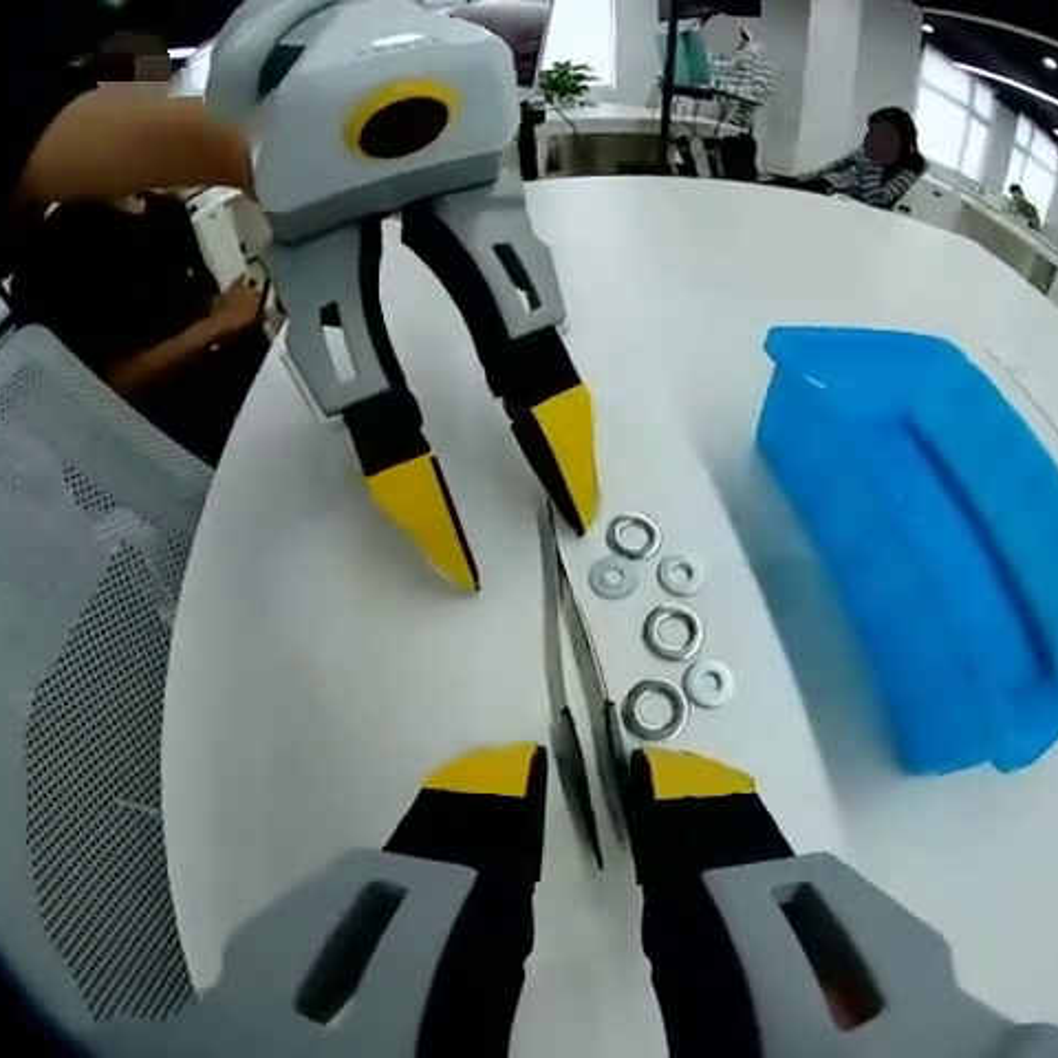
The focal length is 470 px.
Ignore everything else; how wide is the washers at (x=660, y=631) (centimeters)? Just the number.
1.9
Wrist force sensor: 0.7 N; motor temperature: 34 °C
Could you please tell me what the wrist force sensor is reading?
The wrist force sensor is reading 0.7 N.
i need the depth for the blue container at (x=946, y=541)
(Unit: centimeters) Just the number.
16.0
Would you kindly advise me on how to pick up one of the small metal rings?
Grip the ring gently by its outer edge, keeping it level so that it doesn't slip away.
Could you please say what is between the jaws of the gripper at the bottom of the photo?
A pair of metal tweezers is between its yellow-tipped jaws.
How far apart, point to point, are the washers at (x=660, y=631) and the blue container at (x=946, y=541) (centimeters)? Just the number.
13.6
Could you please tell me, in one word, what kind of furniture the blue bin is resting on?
Table
